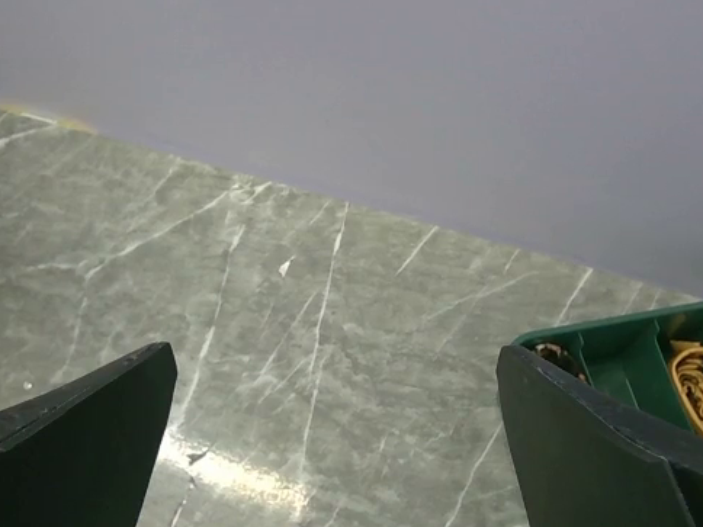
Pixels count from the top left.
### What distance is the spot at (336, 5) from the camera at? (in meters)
approx. 0.394 meters

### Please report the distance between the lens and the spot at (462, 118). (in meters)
approx. 0.439 meters

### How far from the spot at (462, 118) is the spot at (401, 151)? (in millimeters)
approx. 74 millimeters

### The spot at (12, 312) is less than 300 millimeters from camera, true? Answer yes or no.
no

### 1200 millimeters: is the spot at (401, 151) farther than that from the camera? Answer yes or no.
no

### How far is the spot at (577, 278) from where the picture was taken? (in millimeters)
approx. 531 millimeters

